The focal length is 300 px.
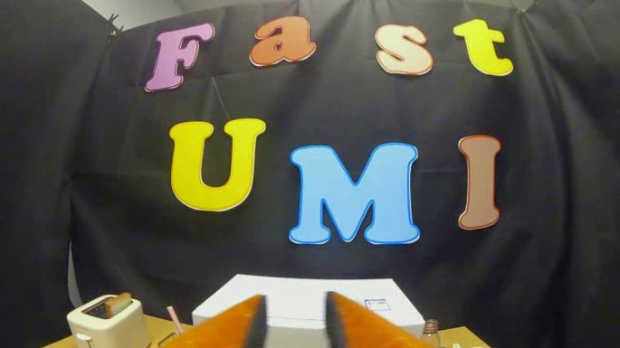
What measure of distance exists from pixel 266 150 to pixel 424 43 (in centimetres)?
65.1

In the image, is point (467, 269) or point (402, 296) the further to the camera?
point (467, 269)

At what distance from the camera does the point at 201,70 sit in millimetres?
907

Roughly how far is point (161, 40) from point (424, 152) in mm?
1065

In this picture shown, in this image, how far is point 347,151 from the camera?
2.578ft

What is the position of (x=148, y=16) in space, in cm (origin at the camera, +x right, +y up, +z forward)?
(-120.4, 138.3, 169.8)

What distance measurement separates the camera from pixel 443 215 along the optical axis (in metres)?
0.734

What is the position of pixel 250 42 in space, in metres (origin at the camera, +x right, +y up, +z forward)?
(-0.201, 0.519, 0.914)

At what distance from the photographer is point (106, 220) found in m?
0.827

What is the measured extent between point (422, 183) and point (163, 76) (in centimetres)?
94.0

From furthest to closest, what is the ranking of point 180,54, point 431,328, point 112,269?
point 180,54, point 112,269, point 431,328

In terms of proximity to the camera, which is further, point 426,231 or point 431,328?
point 426,231

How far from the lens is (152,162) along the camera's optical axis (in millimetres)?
840

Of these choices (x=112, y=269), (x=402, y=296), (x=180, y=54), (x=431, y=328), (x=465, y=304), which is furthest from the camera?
(x=180, y=54)

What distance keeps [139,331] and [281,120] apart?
761 millimetres

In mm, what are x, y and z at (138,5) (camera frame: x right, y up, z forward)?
(-1238, 1434, 1564)

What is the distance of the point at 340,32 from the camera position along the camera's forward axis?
878 millimetres

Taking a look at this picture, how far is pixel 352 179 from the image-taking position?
0.770 metres

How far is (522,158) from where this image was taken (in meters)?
0.729

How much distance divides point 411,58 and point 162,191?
0.901 m

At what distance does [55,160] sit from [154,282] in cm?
61.4

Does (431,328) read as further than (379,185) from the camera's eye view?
No

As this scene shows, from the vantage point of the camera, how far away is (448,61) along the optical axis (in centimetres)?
81.3
